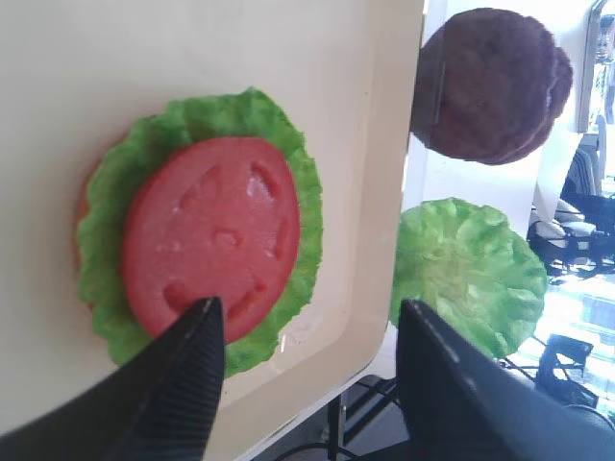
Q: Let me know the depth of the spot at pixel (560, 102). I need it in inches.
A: Close to 10.7 in.
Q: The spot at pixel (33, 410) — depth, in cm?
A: It's 16.1 cm away.
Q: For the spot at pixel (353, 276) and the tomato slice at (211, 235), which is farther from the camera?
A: The spot at pixel (353, 276) is deeper.
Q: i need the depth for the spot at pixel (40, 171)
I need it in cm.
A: Estimated at 14.8 cm.
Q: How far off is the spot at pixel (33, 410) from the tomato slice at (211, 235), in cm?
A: My estimate is 8.4 cm.
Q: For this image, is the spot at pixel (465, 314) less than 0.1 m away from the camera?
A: Nope
